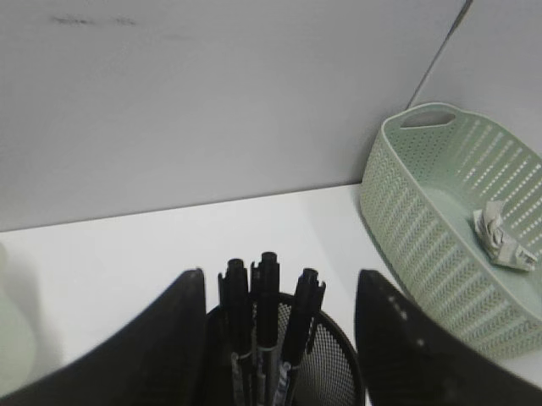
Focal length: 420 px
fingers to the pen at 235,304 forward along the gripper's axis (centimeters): 6
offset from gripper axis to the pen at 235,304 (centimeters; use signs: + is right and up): (-2, -5)
